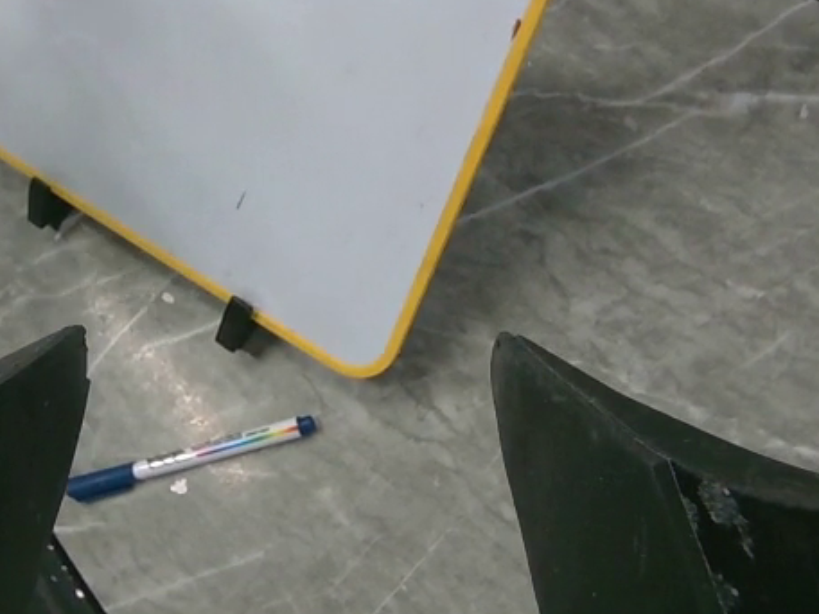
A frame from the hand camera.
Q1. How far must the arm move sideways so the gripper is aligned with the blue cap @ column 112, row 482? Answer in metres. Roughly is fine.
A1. 0.10 to the left

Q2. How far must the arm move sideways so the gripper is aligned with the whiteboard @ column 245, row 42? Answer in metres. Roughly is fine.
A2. 0.03 to the left

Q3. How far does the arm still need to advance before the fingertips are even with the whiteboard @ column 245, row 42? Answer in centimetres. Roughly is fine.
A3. 21

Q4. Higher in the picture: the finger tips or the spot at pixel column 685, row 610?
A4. the finger tips

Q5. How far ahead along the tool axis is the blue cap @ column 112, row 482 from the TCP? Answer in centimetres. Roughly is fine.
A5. 7

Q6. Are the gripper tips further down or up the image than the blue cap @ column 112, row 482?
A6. up

